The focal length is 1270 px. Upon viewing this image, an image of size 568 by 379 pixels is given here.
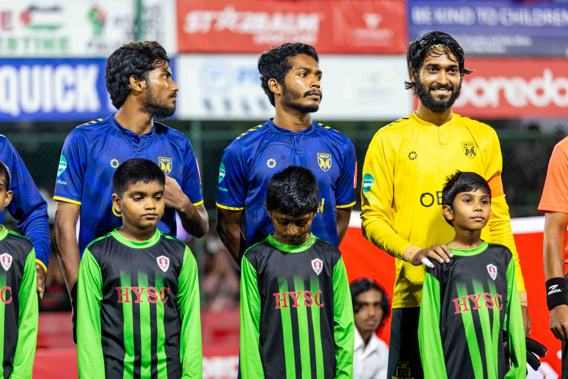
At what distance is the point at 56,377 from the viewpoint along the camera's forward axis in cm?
1287

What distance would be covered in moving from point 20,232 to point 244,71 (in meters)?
13.4

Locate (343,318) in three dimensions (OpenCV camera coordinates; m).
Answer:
(0.29, 0.63, 6.18)

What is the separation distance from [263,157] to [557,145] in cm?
162

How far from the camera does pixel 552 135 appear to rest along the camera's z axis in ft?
77.3

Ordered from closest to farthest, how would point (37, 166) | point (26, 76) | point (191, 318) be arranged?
point (191, 318) → point (26, 76) → point (37, 166)

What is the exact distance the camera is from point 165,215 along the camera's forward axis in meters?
6.82

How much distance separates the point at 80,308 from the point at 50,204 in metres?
17.9

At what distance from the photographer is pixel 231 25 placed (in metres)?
19.8

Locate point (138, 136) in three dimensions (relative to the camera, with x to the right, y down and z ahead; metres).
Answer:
(-0.78, -0.29, 6.87)

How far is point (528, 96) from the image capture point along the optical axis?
69.6ft

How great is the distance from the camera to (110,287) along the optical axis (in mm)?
5902

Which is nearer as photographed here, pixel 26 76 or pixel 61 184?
pixel 61 184

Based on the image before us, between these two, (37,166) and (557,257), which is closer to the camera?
(557,257)

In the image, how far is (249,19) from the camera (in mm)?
19953

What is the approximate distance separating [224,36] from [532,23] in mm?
5441

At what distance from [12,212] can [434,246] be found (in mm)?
2191

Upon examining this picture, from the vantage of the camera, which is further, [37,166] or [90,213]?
[37,166]

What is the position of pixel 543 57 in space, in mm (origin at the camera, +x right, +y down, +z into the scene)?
(4384, -2231, 21516)

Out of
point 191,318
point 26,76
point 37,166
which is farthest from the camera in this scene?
point 37,166

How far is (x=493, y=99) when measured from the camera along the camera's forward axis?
21219mm

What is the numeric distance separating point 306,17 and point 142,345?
591 inches

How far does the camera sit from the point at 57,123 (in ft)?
87.4
